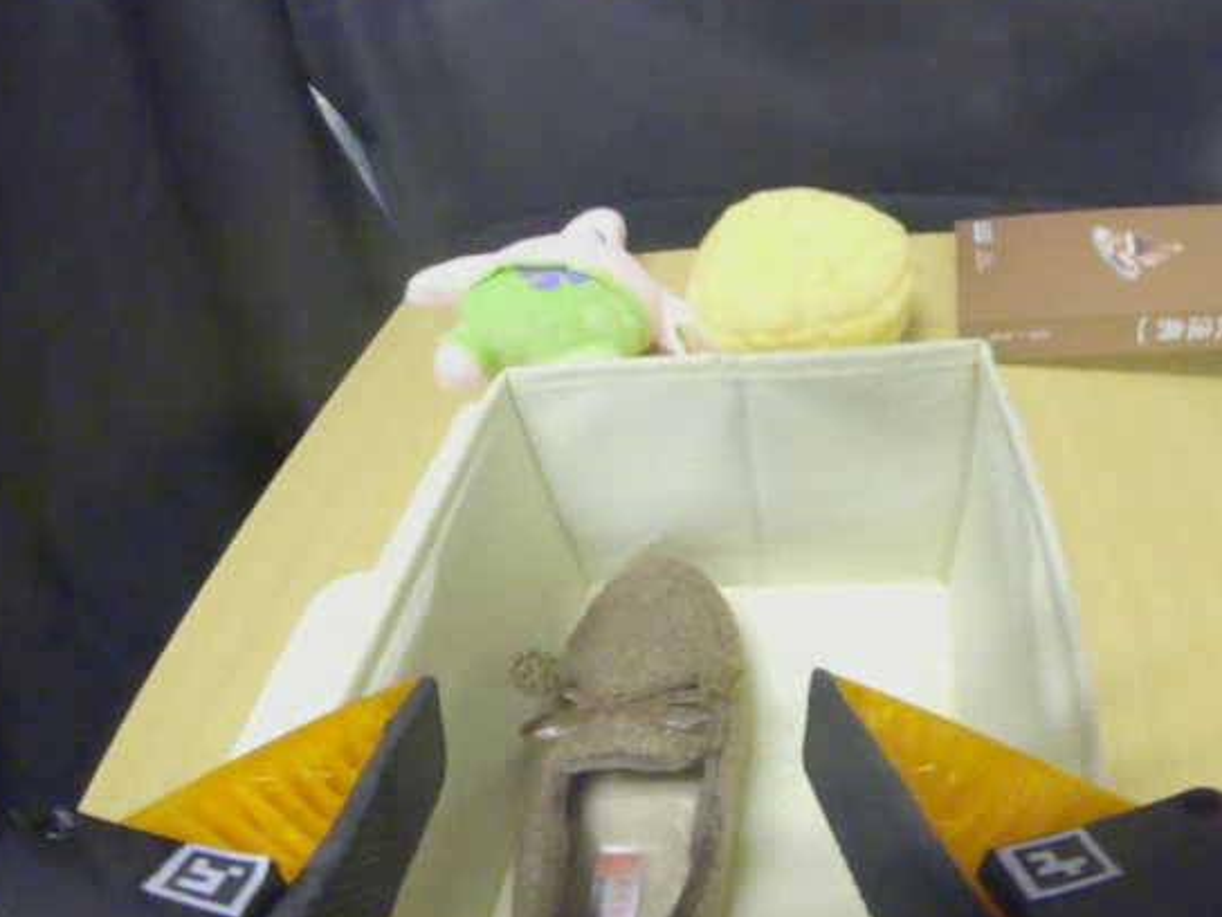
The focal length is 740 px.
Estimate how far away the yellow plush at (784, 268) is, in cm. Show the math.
Actual size ≈ 14.6 cm
Opposite edges: (693, 273), (909, 262)
Apparent size = √((909 − 693)² + (273 − 262)²) = 216 px
Depth = focal length × actual size ÷ apparent size = 740 × 14.6 ÷ 216 = 50.0 cm
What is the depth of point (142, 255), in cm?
55.2
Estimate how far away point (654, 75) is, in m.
0.742
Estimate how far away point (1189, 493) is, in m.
0.358
